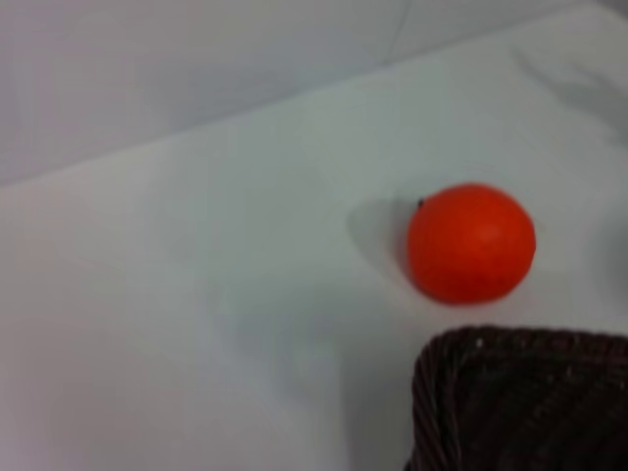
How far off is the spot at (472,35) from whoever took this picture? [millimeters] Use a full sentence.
The camera is separated from the spot at (472,35) by 618 millimeters.
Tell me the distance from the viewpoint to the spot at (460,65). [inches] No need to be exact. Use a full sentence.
In this image, the depth of the spot at (460,65) is roughly 24 inches.
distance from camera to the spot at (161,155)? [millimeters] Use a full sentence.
In camera coordinates, the spot at (161,155) has a depth of 445 millimeters.
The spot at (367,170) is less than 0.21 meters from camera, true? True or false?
false
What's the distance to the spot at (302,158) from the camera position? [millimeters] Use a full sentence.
The camera is separated from the spot at (302,158) by 482 millimeters.
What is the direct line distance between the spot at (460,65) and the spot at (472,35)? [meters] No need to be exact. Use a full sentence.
In the real scene, the spot at (460,65) and the spot at (472,35) are separated by 0.04 meters, point to point.
